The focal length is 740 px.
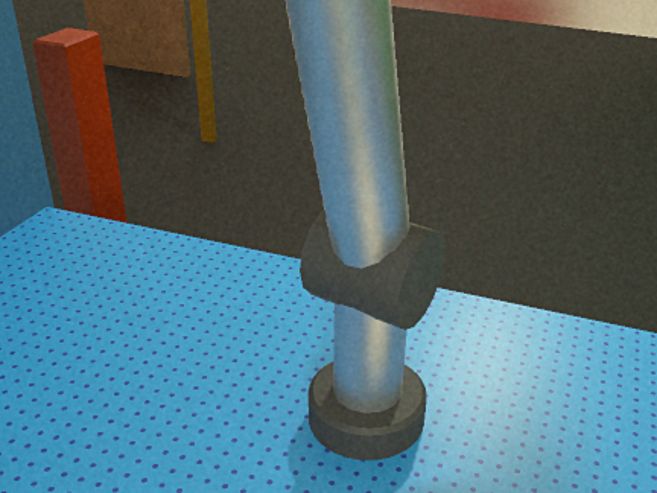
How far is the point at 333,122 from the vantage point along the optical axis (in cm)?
43.4

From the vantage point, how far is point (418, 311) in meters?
0.547

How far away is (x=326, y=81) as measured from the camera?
416mm

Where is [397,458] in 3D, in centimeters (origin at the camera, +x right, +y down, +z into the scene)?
(5.6, 17.1, 59.6)

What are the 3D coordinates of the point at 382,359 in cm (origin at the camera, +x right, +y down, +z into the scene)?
(4.1, 8.6, 56.5)

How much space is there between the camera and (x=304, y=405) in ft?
2.131

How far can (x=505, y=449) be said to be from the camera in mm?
604

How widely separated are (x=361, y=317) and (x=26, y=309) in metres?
0.395

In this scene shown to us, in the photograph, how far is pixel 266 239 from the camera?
2.126m

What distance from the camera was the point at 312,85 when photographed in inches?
16.68

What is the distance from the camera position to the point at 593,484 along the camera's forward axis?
0.571 metres

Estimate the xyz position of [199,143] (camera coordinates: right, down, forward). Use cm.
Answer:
(-45.7, -36.6, 269.9)

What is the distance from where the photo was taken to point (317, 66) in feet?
1.350
